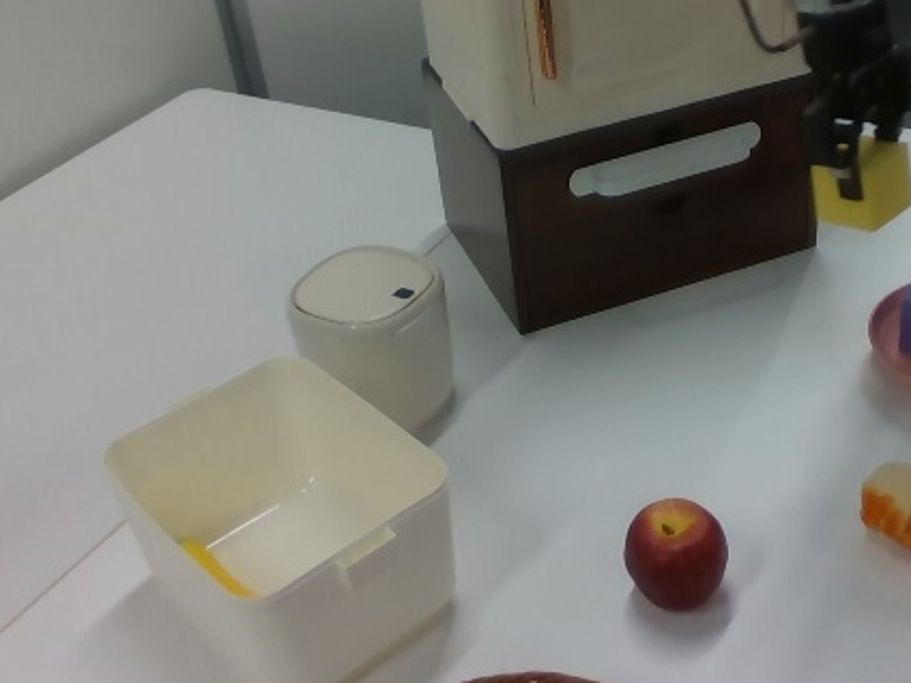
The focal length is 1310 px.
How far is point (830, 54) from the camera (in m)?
1.067
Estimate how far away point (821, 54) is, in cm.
107.1
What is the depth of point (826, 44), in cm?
106.4
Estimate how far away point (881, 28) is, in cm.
106.0
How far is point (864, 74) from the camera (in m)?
1.099
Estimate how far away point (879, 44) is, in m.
1.062
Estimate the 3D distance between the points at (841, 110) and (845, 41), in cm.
6.4
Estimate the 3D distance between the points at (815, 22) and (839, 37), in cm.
2.4
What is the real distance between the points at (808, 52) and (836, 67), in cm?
2.9
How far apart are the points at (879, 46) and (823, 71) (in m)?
0.049
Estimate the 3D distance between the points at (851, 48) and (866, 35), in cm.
1.5
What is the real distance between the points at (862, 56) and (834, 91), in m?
0.037
